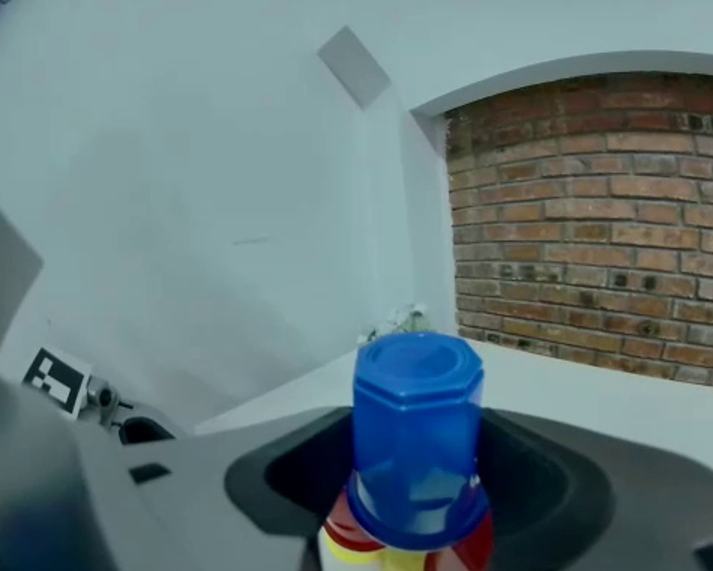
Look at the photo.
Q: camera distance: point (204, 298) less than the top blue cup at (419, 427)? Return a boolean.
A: False
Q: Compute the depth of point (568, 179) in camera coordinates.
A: Approx. 39.1 cm
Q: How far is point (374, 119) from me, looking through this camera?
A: Approx. 62.7 cm
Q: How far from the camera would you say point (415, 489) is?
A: Approx. 6.3 cm
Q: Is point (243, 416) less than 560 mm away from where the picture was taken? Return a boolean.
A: True
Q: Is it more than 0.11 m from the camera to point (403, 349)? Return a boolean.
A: False
